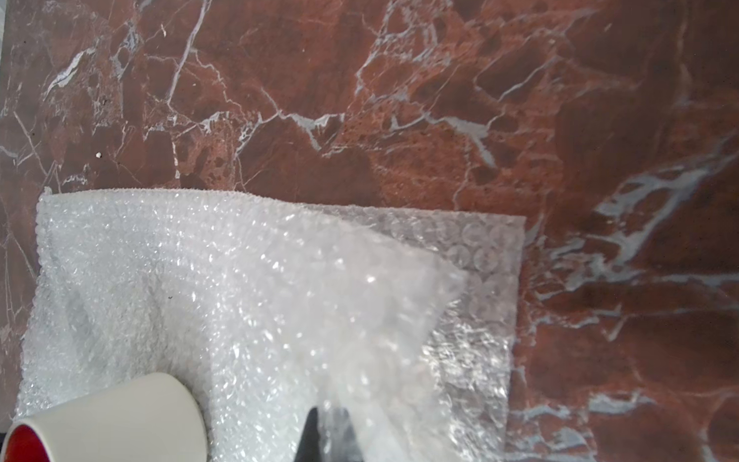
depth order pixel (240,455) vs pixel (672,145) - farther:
Pixel (240,455)
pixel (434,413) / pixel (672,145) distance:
12.7cm
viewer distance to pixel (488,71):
15.1cm
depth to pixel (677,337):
12.5cm
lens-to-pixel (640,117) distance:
13.1cm
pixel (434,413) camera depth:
15.2cm
